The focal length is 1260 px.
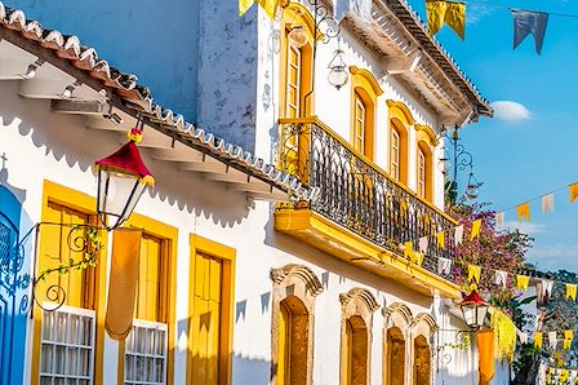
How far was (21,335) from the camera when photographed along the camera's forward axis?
9201mm

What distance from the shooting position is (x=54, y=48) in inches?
328

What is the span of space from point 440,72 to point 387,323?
4450 mm

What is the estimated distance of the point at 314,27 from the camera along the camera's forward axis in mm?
15349

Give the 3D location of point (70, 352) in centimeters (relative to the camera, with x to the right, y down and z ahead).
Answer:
(-175, 128, 1005)

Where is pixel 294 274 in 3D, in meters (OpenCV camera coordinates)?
(0.07, 0.97, 14.84)

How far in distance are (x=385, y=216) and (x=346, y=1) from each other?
26.1 ft

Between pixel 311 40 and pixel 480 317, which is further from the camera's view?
pixel 480 317

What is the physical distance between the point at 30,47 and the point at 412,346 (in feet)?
43.0

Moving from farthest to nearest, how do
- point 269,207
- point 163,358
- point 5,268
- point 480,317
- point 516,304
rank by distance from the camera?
point 516,304, point 480,317, point 269,207, point 163,358, point 5,268

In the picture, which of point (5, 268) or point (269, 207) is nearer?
point (5, 268)

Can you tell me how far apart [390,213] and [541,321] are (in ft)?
56.8

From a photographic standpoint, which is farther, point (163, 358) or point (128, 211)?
point (163, 358)

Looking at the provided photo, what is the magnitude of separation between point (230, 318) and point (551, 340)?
23333mm

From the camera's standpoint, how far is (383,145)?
19.1 meters

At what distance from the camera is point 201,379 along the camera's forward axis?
12.5m

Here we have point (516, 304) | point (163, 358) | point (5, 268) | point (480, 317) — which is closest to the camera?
point (5, 268)

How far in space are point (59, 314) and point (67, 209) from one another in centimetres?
85

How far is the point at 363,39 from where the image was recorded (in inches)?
698

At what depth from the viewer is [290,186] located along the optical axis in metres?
13.1

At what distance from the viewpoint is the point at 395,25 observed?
58.0 ft

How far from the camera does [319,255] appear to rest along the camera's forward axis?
1599 centimetres

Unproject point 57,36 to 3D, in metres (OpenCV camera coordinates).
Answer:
(-1.54, -1.03, 8.37)
